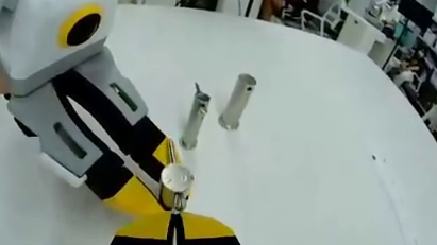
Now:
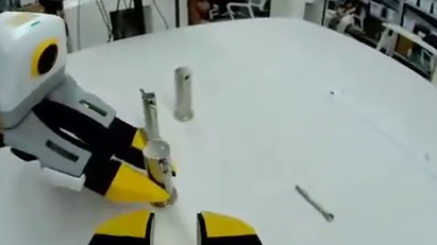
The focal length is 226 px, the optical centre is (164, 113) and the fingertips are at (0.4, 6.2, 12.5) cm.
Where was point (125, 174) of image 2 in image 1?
[134, 188]
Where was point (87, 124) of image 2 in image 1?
[111, 114]
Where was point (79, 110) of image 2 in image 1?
[106, 95]
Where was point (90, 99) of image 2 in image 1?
[124, 84]
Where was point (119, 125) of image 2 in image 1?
[147, 127]
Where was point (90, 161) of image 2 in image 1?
[98, 162]
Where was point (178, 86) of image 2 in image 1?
[236, 92]
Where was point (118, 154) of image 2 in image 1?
[135, 157]
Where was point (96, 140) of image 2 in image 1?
[115, 135]
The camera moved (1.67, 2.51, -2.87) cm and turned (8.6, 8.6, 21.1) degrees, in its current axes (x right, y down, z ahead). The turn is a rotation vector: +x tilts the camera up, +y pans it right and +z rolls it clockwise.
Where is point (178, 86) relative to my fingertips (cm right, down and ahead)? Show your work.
Match in image 1: (236, 92)
Lens distortion: small
With the camera's turn undone = (236, 92) rotated by (-8.6, -8.6, -21.1) degrees = (195, 108)
Shift in y = 108 − 86 = 22 px
Pixels from centre = 108 − 113 = -5 px
Depth = (focal length × move down − pixels from centre × move ahead) ÷ shift = (226 × 2.51 − (-5) × (-2.87)) ÷ 22 = (567.26 − 14.35) ÷ 22 = 552.91 ÷ 22 = 25.1 cm
Right of the camera = (x − centre x) × depth ÷ focal length = (178 − 164) × 25.1 ÷ 226 = 1.6 cm
Down from the camera = (y − centre y) × depth ÷ focal length = (86 − 113) × 25.1 ÷ 226 = -3.0 cm
From the fingertips = (right, down, depth) − fingertips = (1.6, -3.0, 25.1) − (0.4, 6.2, 12.5) = (1.2, -9.2, 12.6) cm
Would the fingertips close on that exact spot? no
